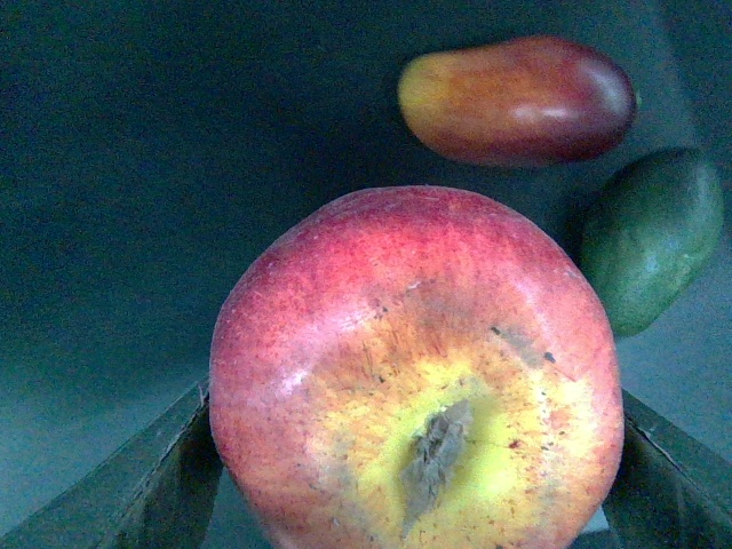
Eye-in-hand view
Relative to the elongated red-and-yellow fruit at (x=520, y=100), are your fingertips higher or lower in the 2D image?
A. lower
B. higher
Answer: A
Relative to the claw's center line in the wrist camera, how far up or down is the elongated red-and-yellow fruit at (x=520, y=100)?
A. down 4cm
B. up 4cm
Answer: B
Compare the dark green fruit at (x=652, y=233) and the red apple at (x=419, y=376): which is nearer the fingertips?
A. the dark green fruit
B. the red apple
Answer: B
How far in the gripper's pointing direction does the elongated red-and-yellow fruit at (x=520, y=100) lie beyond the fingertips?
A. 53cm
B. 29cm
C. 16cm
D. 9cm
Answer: C
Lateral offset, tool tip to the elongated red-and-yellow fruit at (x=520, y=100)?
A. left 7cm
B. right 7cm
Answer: B
